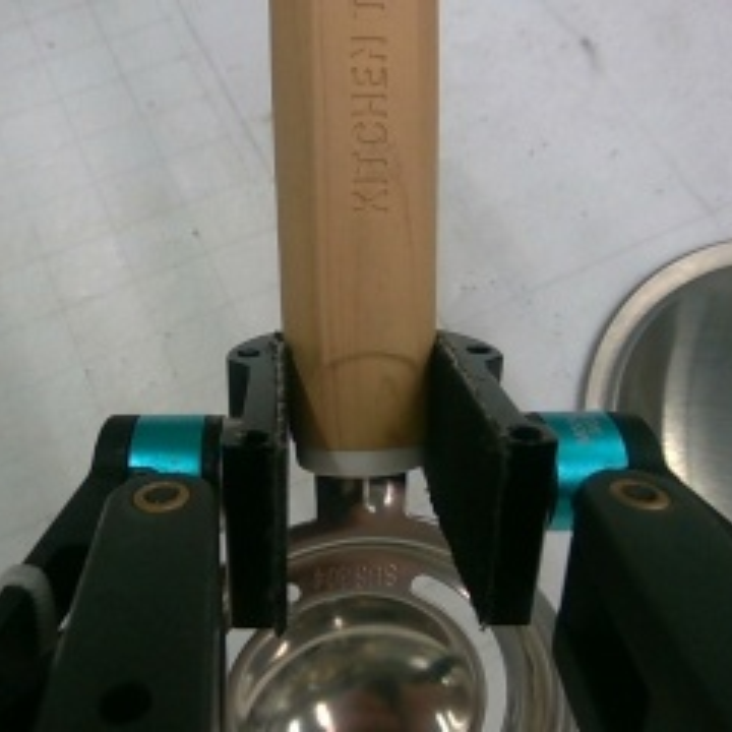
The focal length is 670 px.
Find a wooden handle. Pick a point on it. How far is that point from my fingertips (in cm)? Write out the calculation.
Where the fingertips would meet: pixel (341, 404), depth ≈ 11.2 cm
Wooden handle: pixel (355, 47), depth ≈ 8.1 cm
Ahead = object depth − fingertip depth = 8.1 − 11.2 = -3.1 cm
Right of the fingertips ≈ -0.1 cm
Down from the fingertips ≈ -4.6 cm
Straight-line distance = √(ahead² + right² + down²) = √((-3.1)² + (-0.1)² + (-4.6)²) = 5.5 cm
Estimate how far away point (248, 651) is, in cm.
8.6
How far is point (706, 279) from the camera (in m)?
0.203
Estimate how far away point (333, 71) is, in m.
0.081
